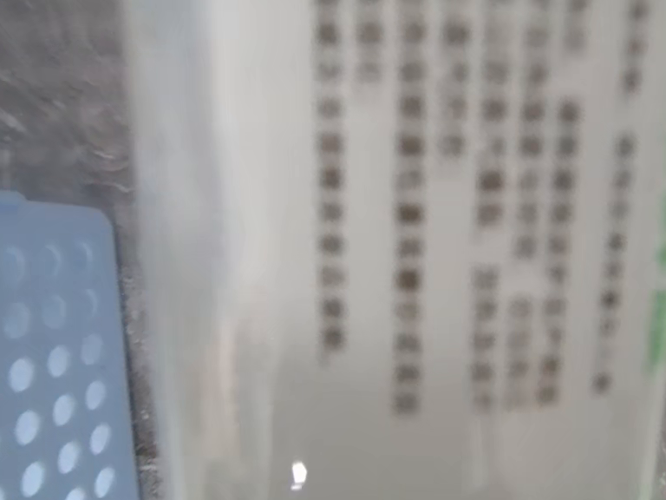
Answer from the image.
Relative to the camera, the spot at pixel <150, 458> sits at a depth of 235 mm.
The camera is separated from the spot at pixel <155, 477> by 235 mm.
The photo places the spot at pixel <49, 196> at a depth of 236 mm.
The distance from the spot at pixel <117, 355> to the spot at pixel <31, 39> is 111 mm.
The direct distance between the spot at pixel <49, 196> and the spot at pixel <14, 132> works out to 25 mm.
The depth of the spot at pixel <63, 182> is 234 mm.
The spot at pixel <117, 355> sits 225 mm from the camera.
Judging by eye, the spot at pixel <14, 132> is 238 mm from the camera.
